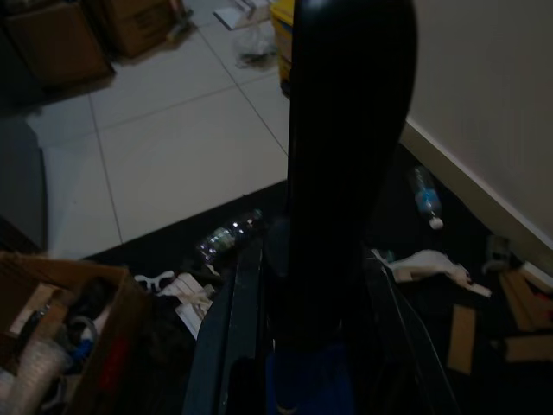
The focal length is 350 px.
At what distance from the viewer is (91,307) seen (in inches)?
24.18

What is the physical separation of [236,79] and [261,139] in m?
0.33

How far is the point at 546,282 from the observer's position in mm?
669

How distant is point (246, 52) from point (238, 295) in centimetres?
126.5

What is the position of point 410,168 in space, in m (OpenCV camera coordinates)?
(0.346, -0.104, 0.891)

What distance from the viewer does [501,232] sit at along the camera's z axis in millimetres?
749

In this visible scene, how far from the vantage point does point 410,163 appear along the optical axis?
0.90 meters

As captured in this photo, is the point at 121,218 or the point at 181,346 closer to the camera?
the point at 181,346

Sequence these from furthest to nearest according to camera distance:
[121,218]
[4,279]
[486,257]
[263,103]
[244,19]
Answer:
[244,19] → [263,103] → [121,218] → [486,257] → [4,279]

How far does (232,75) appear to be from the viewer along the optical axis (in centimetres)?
119.2

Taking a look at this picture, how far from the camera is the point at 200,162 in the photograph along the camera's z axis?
0.95 meters

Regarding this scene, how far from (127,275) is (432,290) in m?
0.58

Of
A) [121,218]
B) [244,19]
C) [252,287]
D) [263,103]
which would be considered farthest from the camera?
[244,19]

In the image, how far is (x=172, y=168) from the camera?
945 millimetres

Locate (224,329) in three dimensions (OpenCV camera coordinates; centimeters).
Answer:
(-1.1, 2.4, 6.8)

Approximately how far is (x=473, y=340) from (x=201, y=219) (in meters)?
0.61

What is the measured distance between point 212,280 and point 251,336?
0.67m

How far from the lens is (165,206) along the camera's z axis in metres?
0.87

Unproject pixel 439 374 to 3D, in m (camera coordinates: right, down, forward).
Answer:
(0.030, 0.031, 0.063)

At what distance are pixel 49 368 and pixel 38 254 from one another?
0.34m

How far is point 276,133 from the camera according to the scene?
1.00 metres

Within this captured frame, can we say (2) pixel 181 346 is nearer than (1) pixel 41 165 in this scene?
Yes
